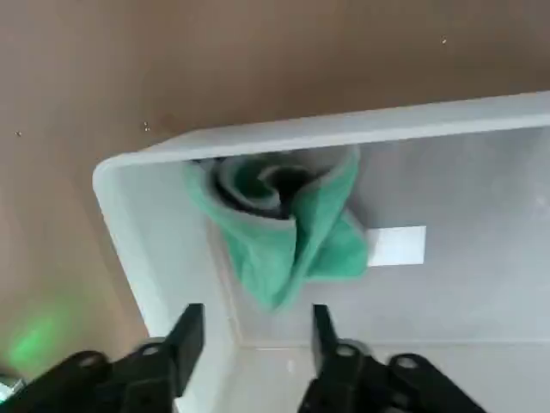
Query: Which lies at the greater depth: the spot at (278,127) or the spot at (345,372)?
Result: It would be the spot at (278,127).
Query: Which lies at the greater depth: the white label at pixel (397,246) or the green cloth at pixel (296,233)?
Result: It would be the white label.
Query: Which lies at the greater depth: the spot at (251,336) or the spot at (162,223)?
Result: It would be the spot at (251,336).
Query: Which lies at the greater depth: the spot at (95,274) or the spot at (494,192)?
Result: It would be the spot at (95,274).
